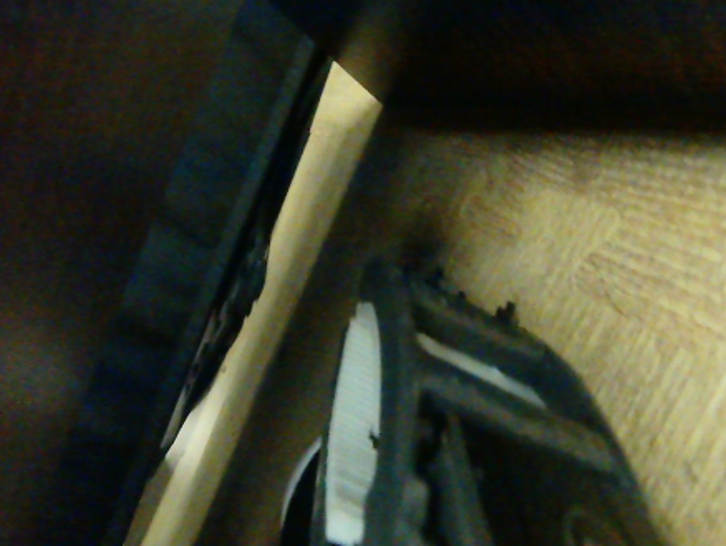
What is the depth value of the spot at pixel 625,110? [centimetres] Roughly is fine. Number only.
10
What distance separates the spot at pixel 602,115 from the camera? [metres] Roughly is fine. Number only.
0.10
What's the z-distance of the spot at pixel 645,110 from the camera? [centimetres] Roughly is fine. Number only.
9
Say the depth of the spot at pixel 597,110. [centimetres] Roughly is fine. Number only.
11
